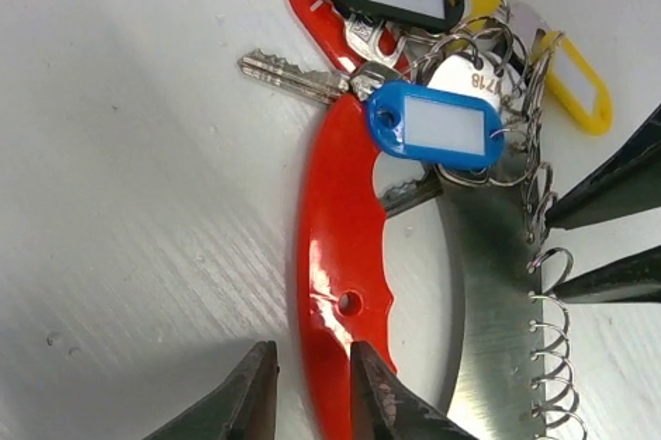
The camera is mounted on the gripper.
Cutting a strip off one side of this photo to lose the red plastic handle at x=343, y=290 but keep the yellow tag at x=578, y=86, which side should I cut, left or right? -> left
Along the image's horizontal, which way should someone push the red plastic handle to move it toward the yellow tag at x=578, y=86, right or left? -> right
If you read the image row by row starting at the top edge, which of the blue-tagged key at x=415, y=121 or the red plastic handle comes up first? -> the blue-tagged key
